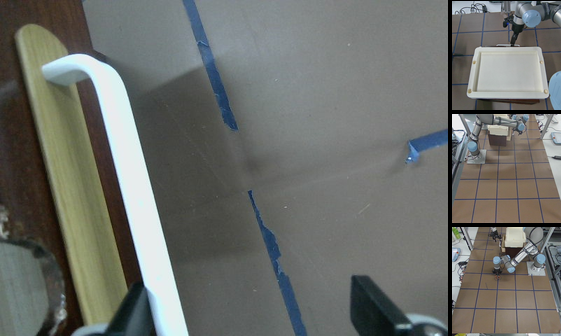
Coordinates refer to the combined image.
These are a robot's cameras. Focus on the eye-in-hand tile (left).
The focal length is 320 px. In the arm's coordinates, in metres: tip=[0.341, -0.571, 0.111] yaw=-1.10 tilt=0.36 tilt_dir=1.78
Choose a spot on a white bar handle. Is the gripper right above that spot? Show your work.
White bar handle: at (133, 196)
Going straight down, the gripper lands at: (287, 238)
Gap right in the image ≈ -0.039 m
Gap up in the image ≈ 0.048 m
Image right, in the arm's axes = (cos(yaw), sin(yaw)) = (cos(-1.10), sin(-1.10)) = (0.454, -0.891)
Image up, in the arm's axes = (-sin(yaw), cos(yaw)) = (0.891, 0.454)
Move = gap right × image right + gap up × image up = -0.039 × (0.454, -0.891) + 0.048 × (0.891, 0.454) = (0.025, 0.057) m
Goal = tip + move = (0.341, -0.571) + (0.025, 0.057) = (0.366, -0.514) m
Length of the move = √(0.025² + 0.057²) = 0.062 m
Lined up (within 0.02 m)? 0.062 ≥ 0.02, so no
